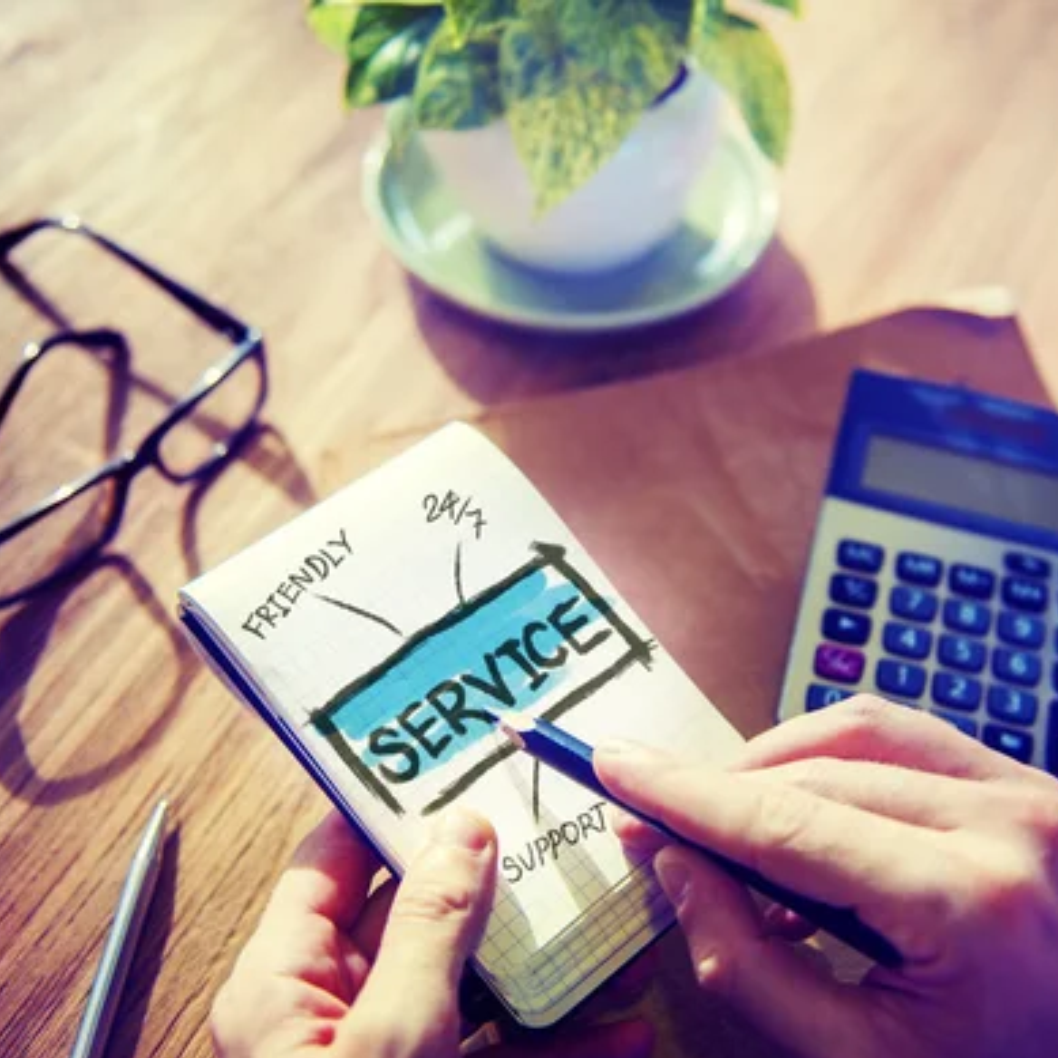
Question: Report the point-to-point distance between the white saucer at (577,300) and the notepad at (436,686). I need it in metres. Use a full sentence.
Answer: The white saucer at (577,300) and the notepad at (436,686) are 0.183m apart.

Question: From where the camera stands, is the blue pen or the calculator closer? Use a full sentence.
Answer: Comparing how far the blue pen and the calculator are from the camera, the nearer is the blue pen.

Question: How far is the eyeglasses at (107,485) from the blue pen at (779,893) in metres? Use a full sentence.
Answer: The distance from the eyeglasses at (107,485) to the blue pen at (779,893) is 0.259m.

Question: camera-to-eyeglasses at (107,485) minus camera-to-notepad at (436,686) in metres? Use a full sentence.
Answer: Along the depth axis, the eyeglasses at (107,485) lie beyond the notepad at (436,686) by 0.092m.

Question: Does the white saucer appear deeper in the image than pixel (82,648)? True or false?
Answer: true

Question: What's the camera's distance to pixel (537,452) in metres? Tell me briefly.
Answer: Looking through the camera, pixel (537,452) is about 0.488m away.

